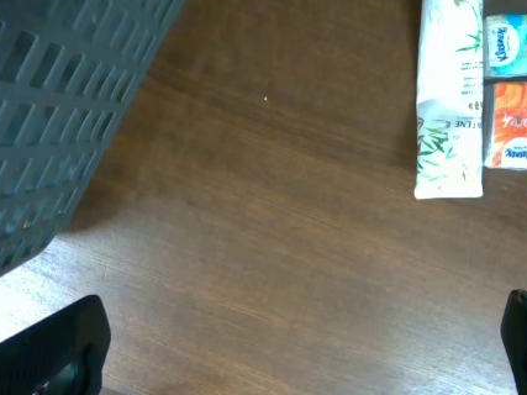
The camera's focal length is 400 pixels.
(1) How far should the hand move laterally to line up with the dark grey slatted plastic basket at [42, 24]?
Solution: Left by 13.3 centimeters
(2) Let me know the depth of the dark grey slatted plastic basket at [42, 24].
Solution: 19.8 centimeters
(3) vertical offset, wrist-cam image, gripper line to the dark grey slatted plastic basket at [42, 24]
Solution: Up by 5.2 centimeters
